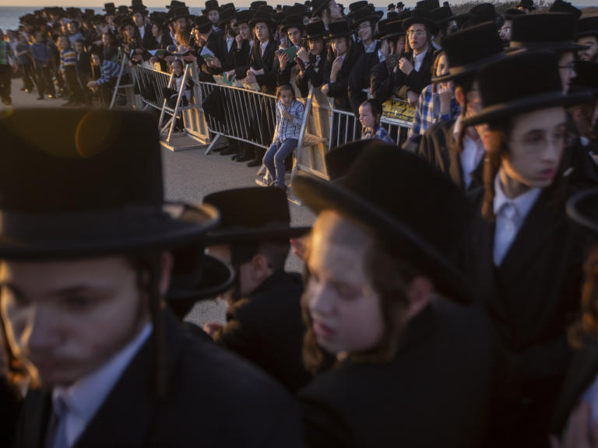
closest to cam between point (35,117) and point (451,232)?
From the camera's viewpoint, the closer of point (35,117) and point (451,232) is point (35,117).
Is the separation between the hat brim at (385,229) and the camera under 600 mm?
No
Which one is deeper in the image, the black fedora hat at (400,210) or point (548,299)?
Depth comparison of point (548,299) and the black fedora hat at (400,210): the farther is point (548,299).
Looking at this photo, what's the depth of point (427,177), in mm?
Relative to the camera, point (427,177) sits at a depth of 1120 mm.
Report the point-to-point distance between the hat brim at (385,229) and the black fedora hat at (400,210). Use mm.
The vector from the hat brim at (385,229) to the black fedora hat at (400,210) has a length of 85 mm.
